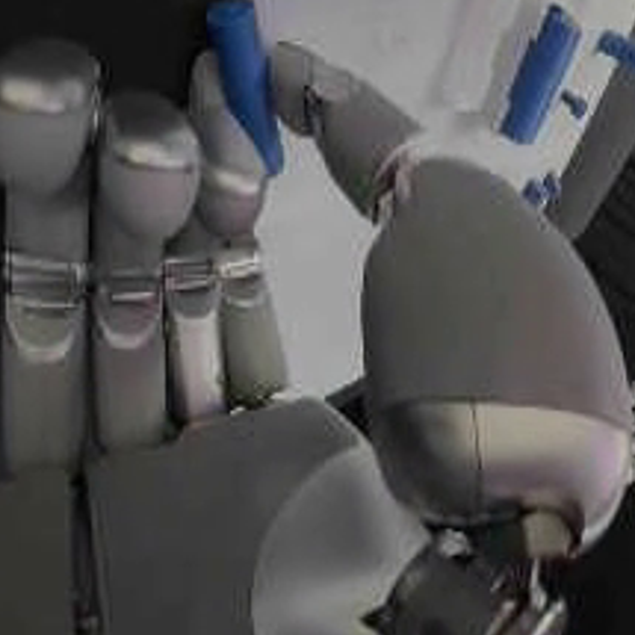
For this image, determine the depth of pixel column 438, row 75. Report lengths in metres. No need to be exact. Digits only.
0.16
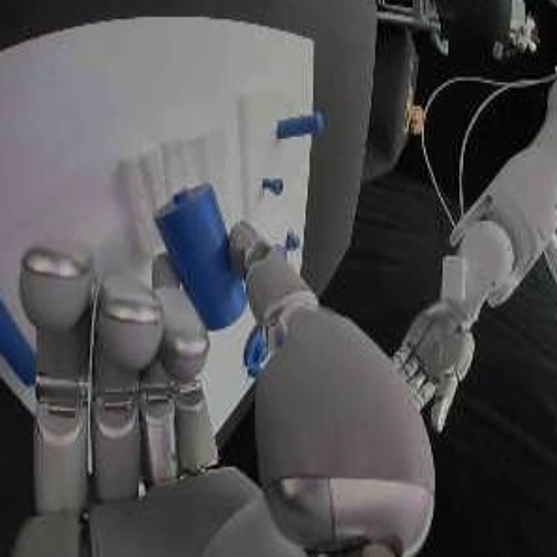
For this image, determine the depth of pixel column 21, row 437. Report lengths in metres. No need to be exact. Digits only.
0.09
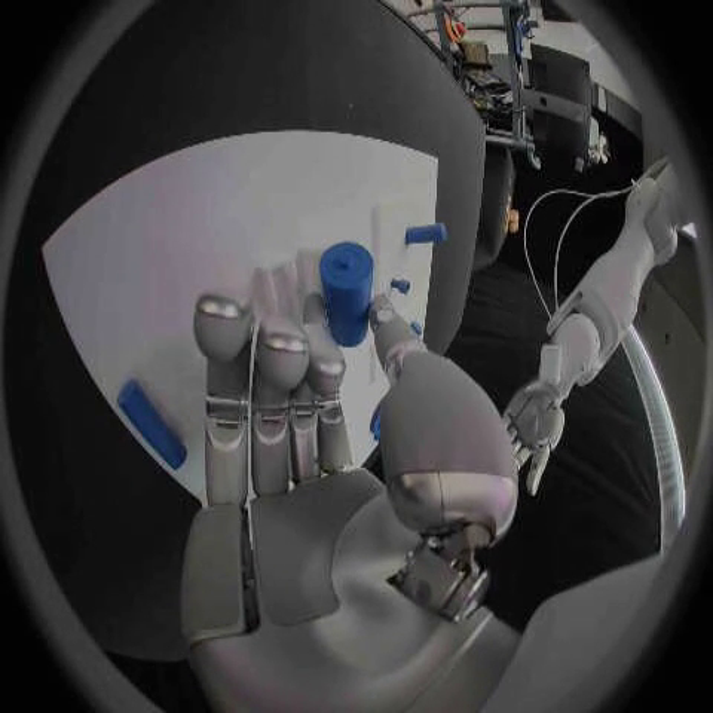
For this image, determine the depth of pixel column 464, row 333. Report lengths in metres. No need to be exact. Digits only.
1.33
